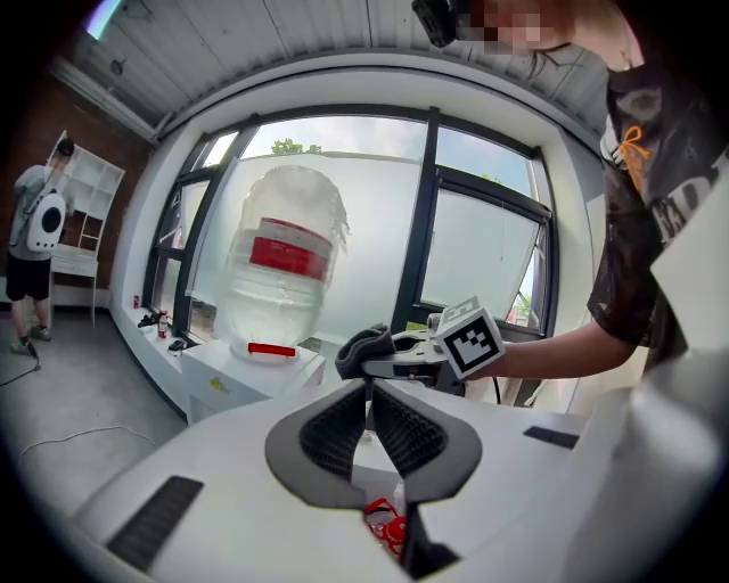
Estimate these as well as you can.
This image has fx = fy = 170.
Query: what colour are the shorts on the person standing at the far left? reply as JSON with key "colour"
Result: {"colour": "black"}
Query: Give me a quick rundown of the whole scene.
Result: Fisheye view of a bright room with large dark-framed windows, with gripper jaws in the foreground over a white surface. A big clear water jug stands upside down on a white unit, and someone on the right is holding a device with a black-and-white marker cube. Another person stands near white shelves on the far left.
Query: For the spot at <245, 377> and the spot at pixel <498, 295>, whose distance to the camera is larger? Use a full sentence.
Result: For the spot at <245, 377> versus the spot at pixel <498, 295>, the deeper object is the spot at pixel <498, 295>.
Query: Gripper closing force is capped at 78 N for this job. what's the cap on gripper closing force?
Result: 78 N
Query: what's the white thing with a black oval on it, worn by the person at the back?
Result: a backpack
